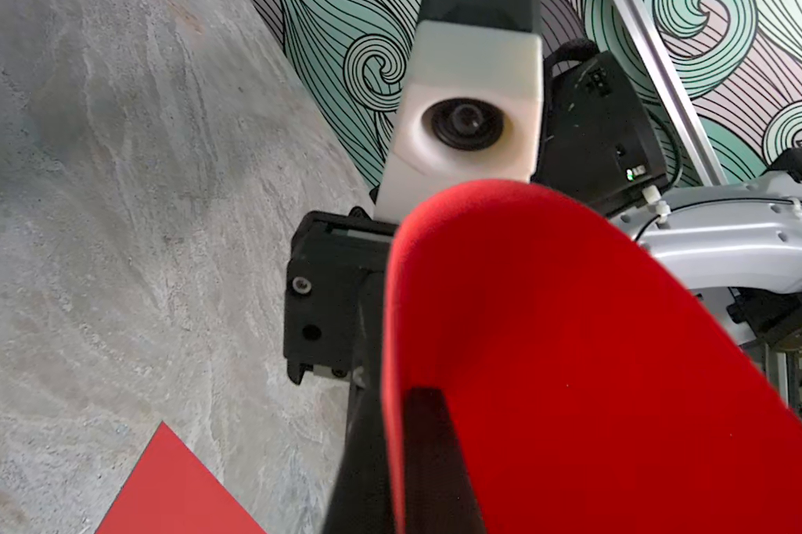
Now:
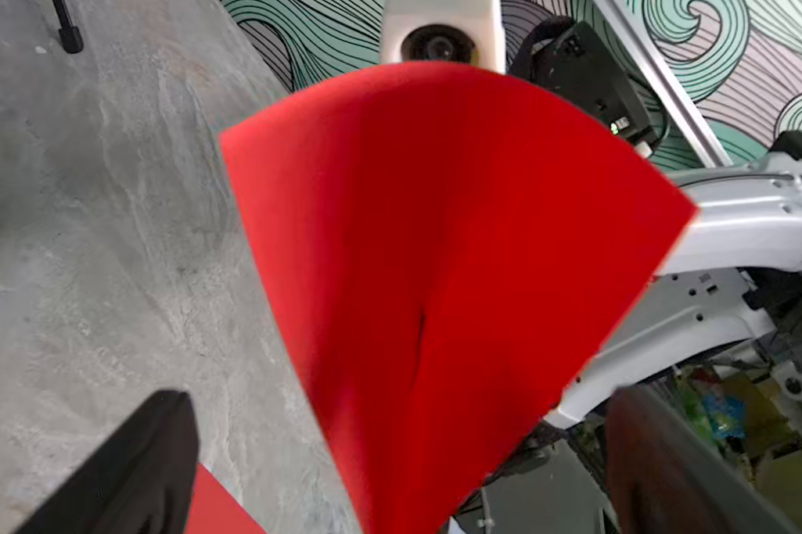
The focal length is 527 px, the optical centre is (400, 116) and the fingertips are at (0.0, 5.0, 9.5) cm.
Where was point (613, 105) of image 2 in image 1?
[632, 150]
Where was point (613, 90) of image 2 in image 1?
[633, 131]
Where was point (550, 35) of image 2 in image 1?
[572, 57]
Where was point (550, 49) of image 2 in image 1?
[572, 78]
